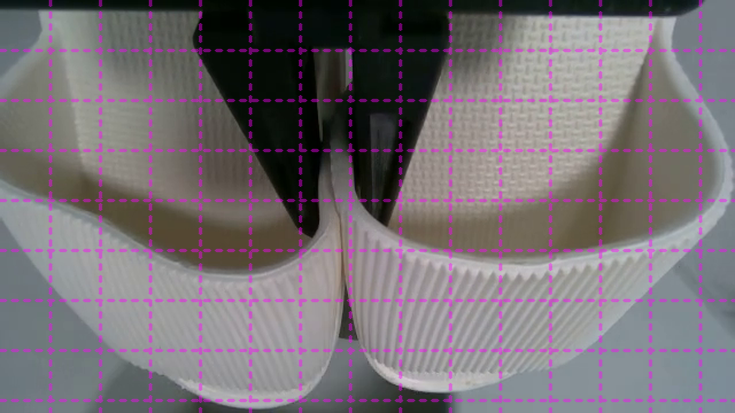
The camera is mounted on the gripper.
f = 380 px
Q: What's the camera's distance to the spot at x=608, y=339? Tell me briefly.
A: It's roughly 7.1 inches from the lens.
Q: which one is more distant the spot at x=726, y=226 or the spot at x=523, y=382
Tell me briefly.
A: It's the spot at x=726, y=226.
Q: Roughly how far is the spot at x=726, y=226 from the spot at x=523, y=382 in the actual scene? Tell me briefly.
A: Roughly 8.3 inches in a straight line.
